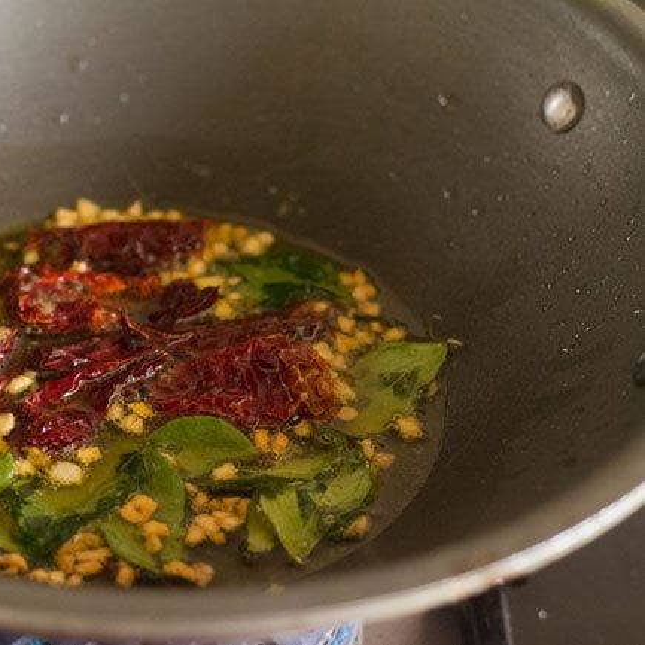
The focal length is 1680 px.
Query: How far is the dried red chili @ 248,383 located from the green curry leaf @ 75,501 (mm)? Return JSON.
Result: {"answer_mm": 47}
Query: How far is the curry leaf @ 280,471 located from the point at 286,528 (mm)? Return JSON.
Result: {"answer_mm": 16}
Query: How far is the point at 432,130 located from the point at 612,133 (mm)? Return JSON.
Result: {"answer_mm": 53}
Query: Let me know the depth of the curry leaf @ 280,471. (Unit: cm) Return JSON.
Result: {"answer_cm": 33.7}
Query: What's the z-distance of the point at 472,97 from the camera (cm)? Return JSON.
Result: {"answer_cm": 37.3}
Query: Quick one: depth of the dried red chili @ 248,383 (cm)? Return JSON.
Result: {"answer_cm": 35.4}
